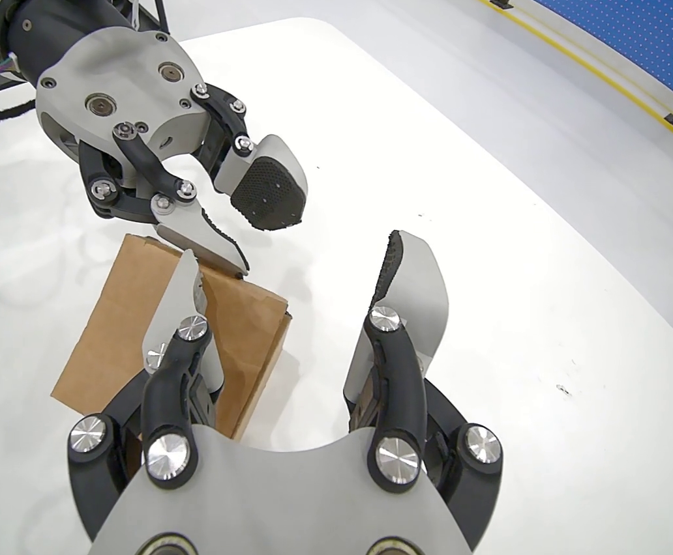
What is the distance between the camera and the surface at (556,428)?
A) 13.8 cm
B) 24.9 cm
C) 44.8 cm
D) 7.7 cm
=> B)
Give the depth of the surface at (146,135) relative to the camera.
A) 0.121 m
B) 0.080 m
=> A)
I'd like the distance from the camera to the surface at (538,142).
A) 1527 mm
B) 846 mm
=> A)
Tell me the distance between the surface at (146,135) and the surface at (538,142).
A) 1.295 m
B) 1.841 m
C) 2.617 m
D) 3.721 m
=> B)
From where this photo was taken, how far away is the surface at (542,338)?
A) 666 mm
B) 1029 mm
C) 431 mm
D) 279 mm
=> D)
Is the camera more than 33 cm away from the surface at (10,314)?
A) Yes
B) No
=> B)
